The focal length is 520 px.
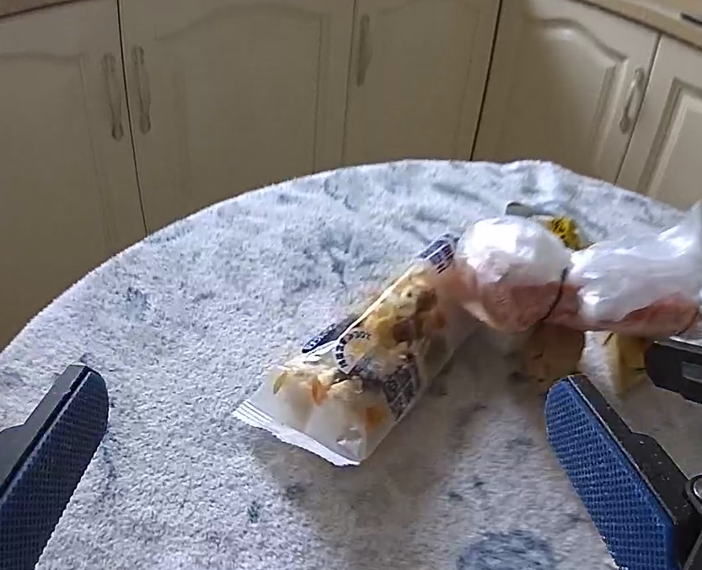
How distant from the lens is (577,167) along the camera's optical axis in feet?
3.586

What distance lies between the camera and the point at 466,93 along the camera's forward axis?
116.8 cm

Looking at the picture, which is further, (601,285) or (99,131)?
(99,131)

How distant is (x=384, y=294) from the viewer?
0.223 m

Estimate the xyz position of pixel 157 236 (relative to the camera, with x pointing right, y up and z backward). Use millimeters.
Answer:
(-115, 27, -298)

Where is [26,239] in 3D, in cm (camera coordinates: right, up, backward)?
(-52.8, 6.2, -74.5)

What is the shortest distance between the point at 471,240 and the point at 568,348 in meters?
0.069

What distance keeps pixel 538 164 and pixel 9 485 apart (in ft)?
1.329

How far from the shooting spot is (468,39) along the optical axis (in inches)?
42.08

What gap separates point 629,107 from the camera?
92.7 cm

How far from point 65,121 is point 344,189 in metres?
0.561

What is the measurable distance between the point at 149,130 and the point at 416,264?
68.6cm

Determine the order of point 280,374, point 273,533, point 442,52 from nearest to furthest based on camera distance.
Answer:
point 273,533
point 280,374
point 442,52

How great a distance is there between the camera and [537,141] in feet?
3.796

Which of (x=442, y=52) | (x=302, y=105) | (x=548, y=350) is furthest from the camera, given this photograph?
(x=442, y=52)

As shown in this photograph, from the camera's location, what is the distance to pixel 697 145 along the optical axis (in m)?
0.836

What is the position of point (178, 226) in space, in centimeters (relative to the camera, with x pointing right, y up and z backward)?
(-10.4, 3.4, -30.7)

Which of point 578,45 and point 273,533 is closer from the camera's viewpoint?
point 273,533

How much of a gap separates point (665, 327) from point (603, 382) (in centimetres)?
5.4

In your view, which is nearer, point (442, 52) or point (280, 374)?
point (280, 374)

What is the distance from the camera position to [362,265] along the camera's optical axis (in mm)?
291

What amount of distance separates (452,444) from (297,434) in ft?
0.214

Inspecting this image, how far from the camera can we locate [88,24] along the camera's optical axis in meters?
0.609
